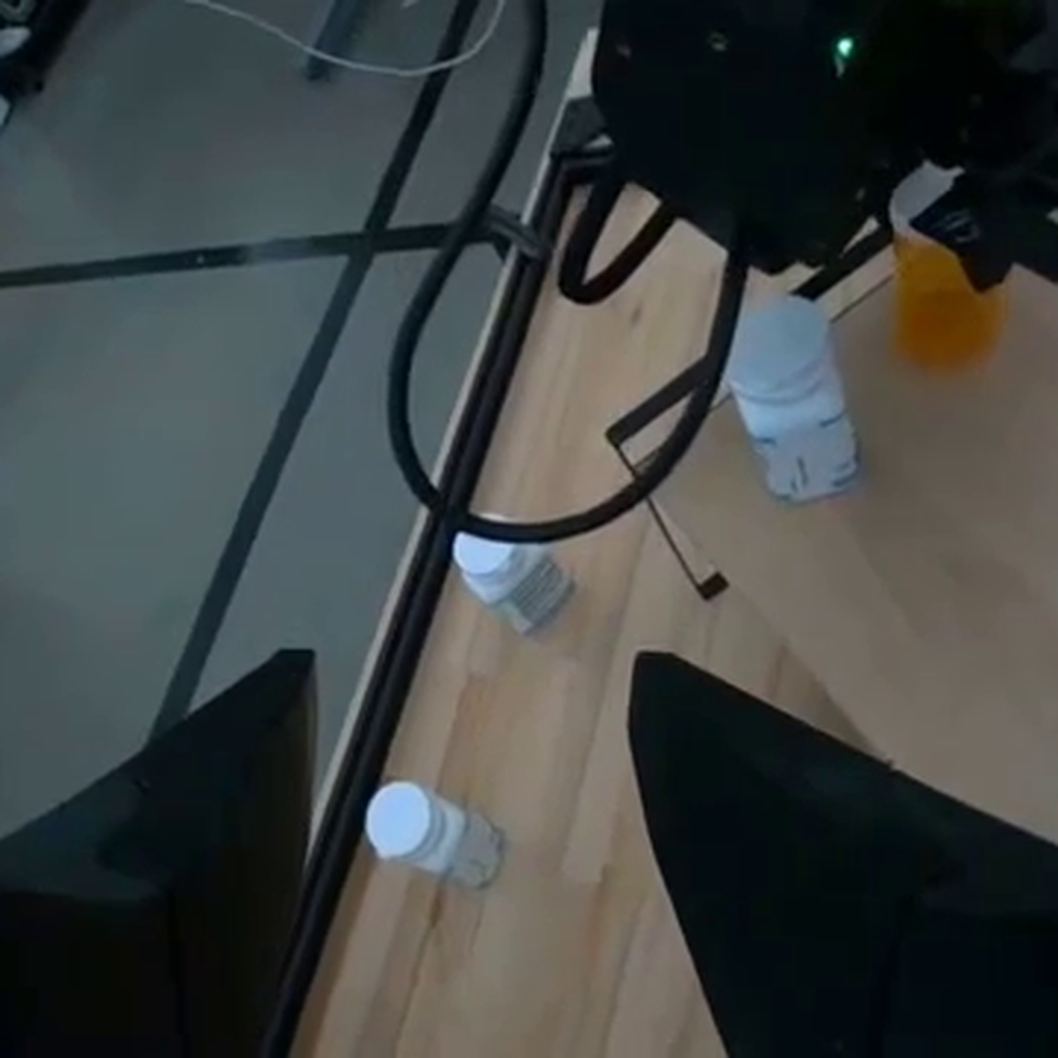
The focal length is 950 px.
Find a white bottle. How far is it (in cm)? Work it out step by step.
Location: (427, 833)
Opposite edges: (423, 869), (446, 799)
Size in the image = √((446 - 423)² + (869 - 799)²) = 74 px
Real size ≈ 3.7 cm
Distance = focal length × real size / size in the image = 950 × 3.7 / 74 = 47.5 cm
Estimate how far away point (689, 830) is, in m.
0.091
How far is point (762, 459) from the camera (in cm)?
38.7
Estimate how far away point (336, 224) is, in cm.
239.1
